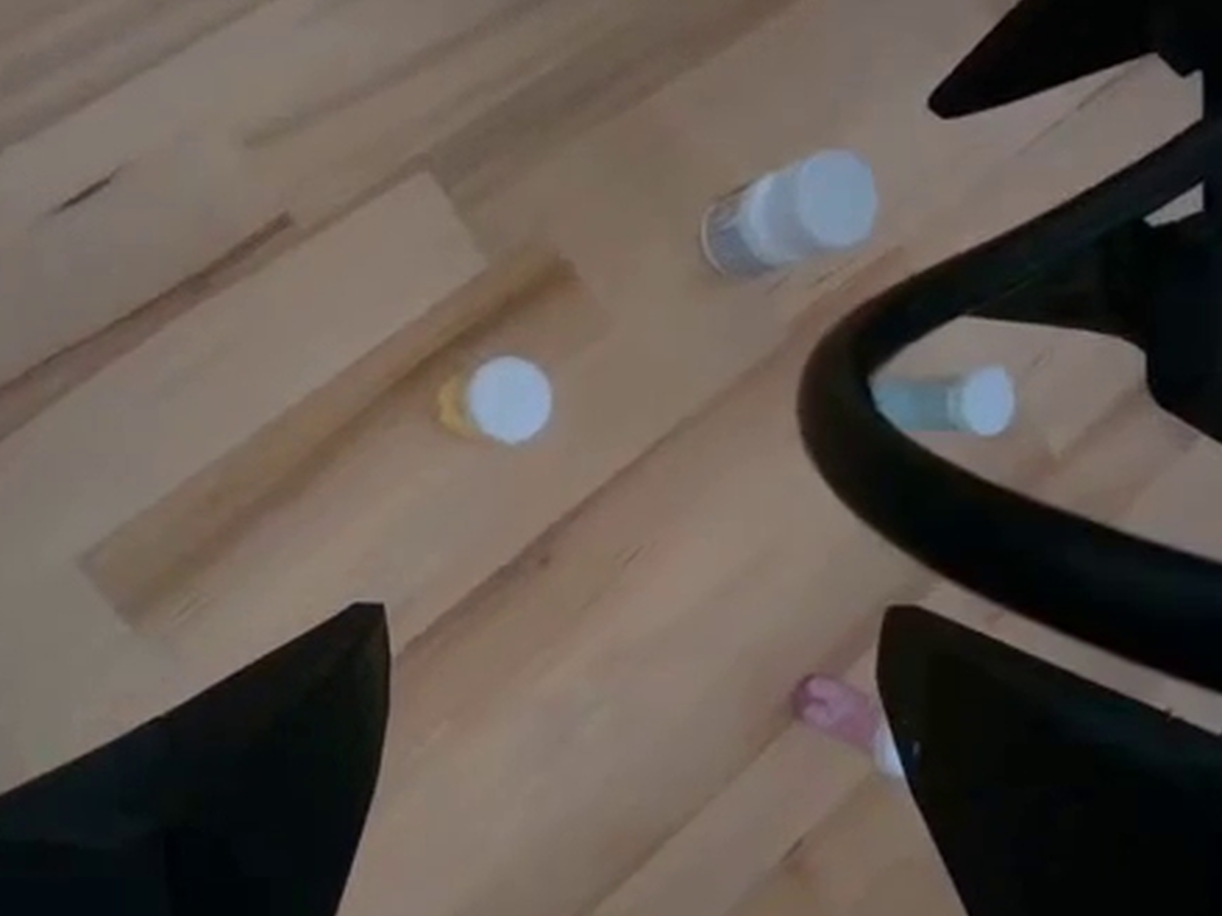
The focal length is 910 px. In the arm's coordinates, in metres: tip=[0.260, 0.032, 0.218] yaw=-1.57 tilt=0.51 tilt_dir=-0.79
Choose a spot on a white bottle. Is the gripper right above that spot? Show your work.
White bottle: pixel (797, 212)
Spot straight below the gripper: (355, 551)
Offset right in the image ≈ 0.134 m
Offset up in the image ≈ 0.115 m
Image right, in the arm's axes = (cos(yaw), sin(yaw)) = (cos(-1.57), sin(-1.57)) = (0.001, -1.000)
Image up, in the arm's axes = (-sin(yaw), cos(yaw)) = (1.000, 0.001)
Move = offset right × image right + offset up × image up = 0.134 × (0.001, -1.000) + 0.115 × (1.000, 0.001) = (0.115, -0.134) m
New position = tip + move = (0.260, 0.032) + (0.115, -0.134) = (0.375, -0.102) m
Distance to move = √(0.115² + (-0.134)²) = 0.177 m
Lined up (within 0.02 m)? 0.177 ≥ 0.02, so no
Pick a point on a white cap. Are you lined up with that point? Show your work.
White cap: pixel (508, 385)
Spot straight below the gripper: (355, 551)
Offset right in the image ≈ 0.036 m
Offset up in the image ≈ 0.053 m
Image right, in the arm's axes = (cos(yaw), sin(yaw)) = (cos(-1.57), sin(-1.57)) = (0.001, -1.000)
Image up, in the arm's axes = (-sin(yaw), cos(yaw)) = (1.000, 0.001)
Move = offset right × image right + offset up × image up = 0.036 × (0.001, -1.000) + 0.053 × (1.000, 0.001) = (0.053, -0.036) m
New position = tip + move = (0.260, 0.032) + (0.053, -0.036) = (0.313, -0.004) m
Distance to move = √(0.053² + (-0.036)²) = 0.064 m
Lined up (within 0.02 m)? 0.064 ≥ 0.02, so no
